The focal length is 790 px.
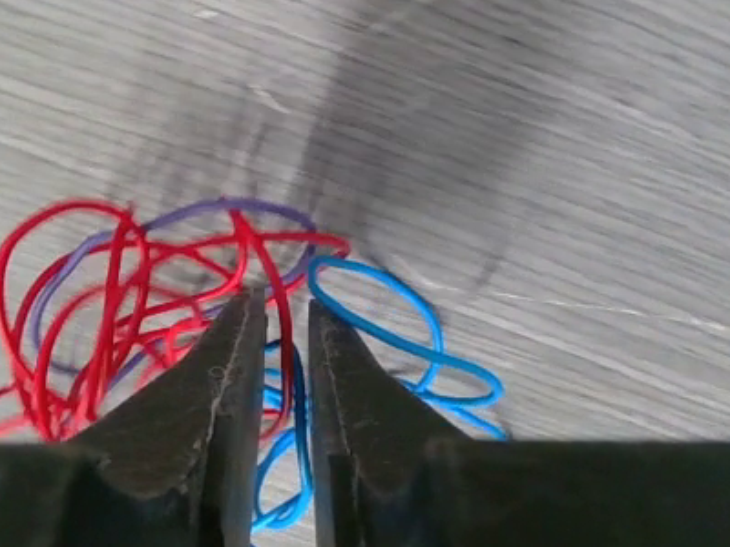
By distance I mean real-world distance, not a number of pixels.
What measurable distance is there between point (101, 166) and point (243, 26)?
0.046 metres

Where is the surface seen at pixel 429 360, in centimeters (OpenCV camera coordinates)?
(1.4, 1.9, 18.1)

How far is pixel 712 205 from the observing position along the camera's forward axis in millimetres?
143

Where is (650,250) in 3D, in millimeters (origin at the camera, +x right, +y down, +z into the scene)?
(53, -4, 152)

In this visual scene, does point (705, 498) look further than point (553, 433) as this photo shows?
No

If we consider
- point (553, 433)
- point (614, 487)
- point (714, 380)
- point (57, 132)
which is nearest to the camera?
point (614, 487)

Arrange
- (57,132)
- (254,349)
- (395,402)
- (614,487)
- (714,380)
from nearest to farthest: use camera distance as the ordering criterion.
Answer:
(614,487), (395,402), (254,349), (57,132), (714,380)

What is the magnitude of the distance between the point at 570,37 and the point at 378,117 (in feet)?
0.113

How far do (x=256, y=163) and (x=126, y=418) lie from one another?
0.073 metres

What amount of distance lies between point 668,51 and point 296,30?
59 millimetres

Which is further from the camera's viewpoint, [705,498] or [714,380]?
[714,380]

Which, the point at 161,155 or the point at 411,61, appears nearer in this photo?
the point at 411,61

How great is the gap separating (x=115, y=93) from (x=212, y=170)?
2.3 centimetres

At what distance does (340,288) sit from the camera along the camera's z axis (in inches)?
6.70

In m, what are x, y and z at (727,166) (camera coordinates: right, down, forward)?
(0.061, -0.018, 0.138)

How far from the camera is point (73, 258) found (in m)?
0.171

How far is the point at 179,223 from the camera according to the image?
0.163 metres

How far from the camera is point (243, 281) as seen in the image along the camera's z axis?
0.172 metres

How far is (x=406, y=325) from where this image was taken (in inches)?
6.89

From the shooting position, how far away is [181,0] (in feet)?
0.418

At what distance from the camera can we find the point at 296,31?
12.9 centimetres

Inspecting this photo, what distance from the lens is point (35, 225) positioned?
167 millimetres

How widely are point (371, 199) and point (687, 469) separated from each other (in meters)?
0.119
